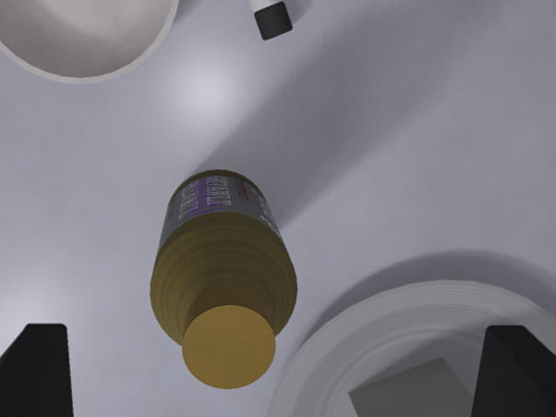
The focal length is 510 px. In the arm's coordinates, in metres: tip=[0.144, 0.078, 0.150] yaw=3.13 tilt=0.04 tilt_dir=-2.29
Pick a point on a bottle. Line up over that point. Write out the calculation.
Bottle: at (223, 278)
Where the gripper would land: (242, 230)
Offset right in the picture ~ -0.008 m
Offset up in the picture ~ -0.011 m
Picture right, in the arm's axes = (cos(yaw), sin(yaw)) = (cos(3.13), sin(3.13)) = (-1.000, 0.012)
Picture up, in the arm's axes = (-sin(yaw), cos(yaw)) = (-0.012, -1.000)
Move = offset right * picture right + offset up * picture up = -0.008 * (-1.000, 0.012) + (-0.011) * (-0.012, -1.000) = (0.008, 0.011) m
New position = tip + move = (0.144, 0.078) + (0.008, 0.011) = (0.152, 0.089) m
Distance to move = sqrt(0.008**2 + 0.011**2) = 0.014 m
Already lined up (within 0.02 m)? 0.014 < 0.02, so yes
